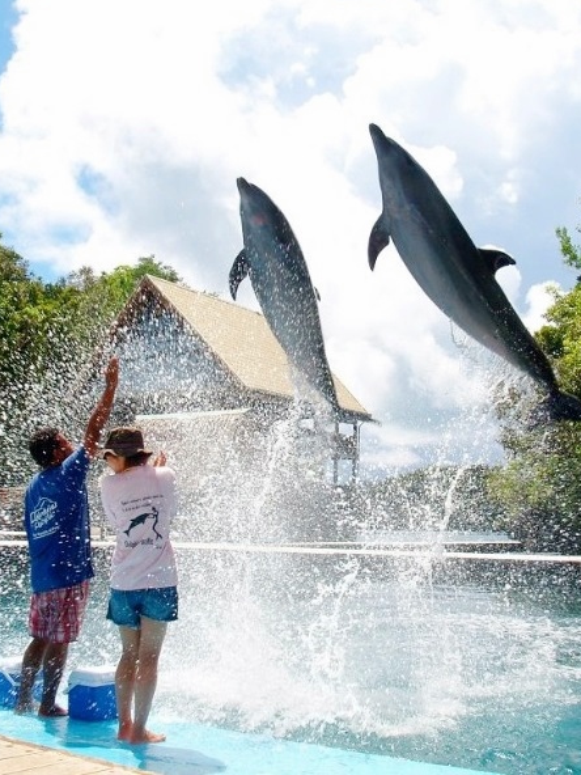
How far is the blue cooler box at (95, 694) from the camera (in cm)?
471.9
